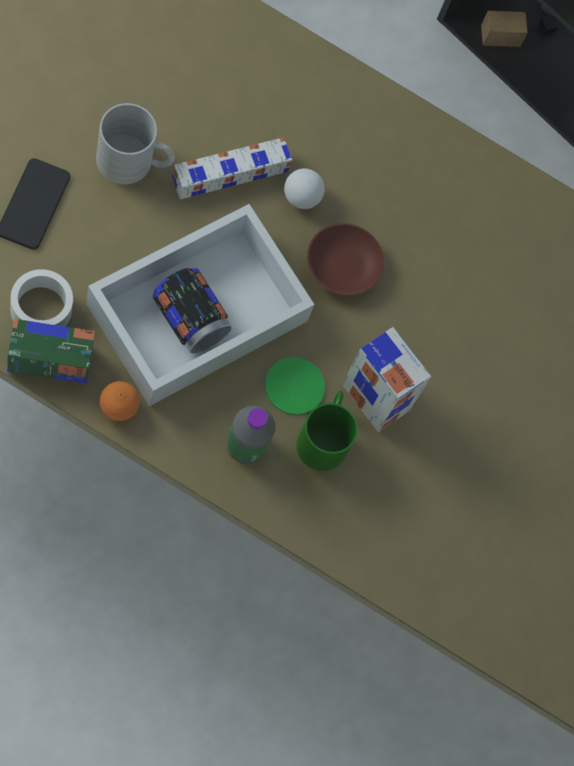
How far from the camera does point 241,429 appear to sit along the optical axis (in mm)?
2979

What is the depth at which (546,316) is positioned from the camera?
10.622 feet

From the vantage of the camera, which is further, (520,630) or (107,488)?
(107,488)

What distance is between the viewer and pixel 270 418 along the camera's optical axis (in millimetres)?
2993

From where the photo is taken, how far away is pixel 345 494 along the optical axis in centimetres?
308.1

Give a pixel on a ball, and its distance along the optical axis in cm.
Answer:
(304, 188), 318.1 cm

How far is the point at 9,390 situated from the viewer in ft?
12.397

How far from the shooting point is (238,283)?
3.174m

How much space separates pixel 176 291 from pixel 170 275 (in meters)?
0.030

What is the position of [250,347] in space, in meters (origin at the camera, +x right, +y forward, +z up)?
(-0.058, 3.115, 0.057)

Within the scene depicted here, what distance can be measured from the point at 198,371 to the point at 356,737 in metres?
0.940

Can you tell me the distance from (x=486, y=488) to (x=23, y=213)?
87.2cm

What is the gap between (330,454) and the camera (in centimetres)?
300.8

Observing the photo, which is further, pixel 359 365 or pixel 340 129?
pixel 340 129

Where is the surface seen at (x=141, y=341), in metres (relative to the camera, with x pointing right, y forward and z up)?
(-0.233, 3.115, 0.067)

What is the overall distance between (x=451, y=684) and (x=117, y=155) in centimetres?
125.9

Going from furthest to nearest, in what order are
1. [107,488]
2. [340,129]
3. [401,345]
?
[107,488]
[340,129]
[401,345]

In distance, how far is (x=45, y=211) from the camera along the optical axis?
316.1 cm
